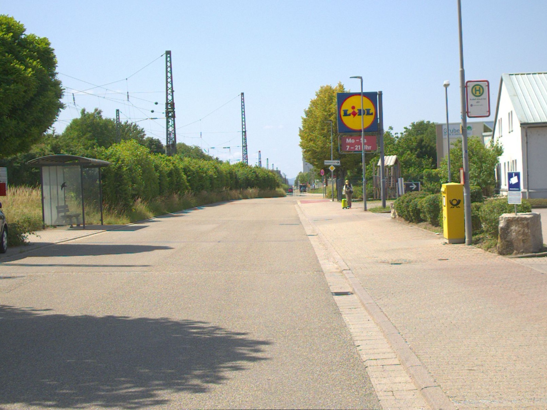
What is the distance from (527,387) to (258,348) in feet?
10.1

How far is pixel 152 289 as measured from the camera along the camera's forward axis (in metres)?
16.4

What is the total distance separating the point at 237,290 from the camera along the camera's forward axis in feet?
53.6

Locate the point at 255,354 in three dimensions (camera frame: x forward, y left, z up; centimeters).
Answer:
(1033, 16, -131)

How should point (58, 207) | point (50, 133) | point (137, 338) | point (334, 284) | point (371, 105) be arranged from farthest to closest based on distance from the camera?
point (371, 105) > point (58, 207) > point (50, 133) > point (334, 284) > point (137, 338)

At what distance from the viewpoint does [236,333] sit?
11.7m

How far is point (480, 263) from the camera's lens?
1993 cm

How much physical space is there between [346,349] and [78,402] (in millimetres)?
3152

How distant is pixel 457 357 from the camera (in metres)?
9.77

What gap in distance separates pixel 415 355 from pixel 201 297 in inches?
233

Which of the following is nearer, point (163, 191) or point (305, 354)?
point (305, 354)

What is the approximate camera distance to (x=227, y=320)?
12652 millimetres

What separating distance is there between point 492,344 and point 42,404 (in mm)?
4305

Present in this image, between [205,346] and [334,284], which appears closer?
[205,346]

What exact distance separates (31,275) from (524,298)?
8.70 metres

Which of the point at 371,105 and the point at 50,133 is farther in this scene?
the point at 371,105

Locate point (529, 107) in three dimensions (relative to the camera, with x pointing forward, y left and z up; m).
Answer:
(60.85, -13.28, 5.03)

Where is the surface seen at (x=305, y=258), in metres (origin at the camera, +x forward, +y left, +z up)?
(22.73, -0.62, -1.04)

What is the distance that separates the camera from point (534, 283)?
1607cm

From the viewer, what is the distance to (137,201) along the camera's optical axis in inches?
1994

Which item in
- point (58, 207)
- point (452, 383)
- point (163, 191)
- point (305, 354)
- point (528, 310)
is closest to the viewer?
point (452, 383)

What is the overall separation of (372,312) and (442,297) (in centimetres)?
143

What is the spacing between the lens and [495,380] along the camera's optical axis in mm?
8630
